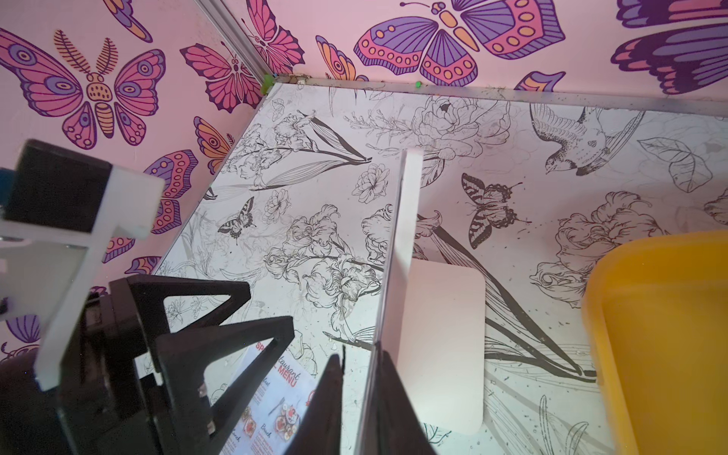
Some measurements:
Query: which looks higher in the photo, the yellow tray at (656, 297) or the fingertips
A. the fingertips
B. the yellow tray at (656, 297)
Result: B
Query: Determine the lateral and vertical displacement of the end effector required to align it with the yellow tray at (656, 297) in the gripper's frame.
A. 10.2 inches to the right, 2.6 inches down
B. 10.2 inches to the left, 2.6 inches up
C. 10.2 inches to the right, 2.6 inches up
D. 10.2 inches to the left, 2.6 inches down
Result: A
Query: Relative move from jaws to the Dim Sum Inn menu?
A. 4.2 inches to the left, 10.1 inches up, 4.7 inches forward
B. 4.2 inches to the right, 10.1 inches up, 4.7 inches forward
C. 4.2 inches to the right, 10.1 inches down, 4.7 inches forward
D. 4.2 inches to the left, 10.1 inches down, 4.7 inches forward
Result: D
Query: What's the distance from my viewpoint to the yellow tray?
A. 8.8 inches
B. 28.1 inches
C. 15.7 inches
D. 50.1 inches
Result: A
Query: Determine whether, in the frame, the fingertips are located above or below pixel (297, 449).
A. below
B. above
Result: B
